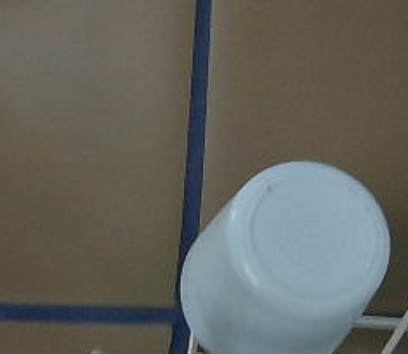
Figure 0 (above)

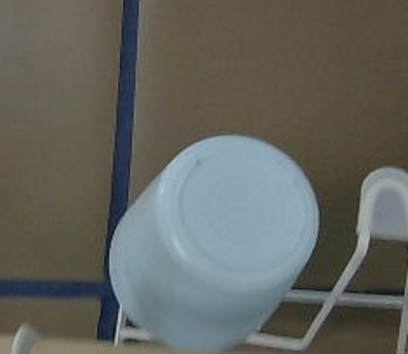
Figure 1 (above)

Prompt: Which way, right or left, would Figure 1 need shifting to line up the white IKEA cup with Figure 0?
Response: right

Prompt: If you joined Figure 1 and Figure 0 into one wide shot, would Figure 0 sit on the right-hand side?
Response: no

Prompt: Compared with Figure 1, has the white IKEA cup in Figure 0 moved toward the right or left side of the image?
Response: right

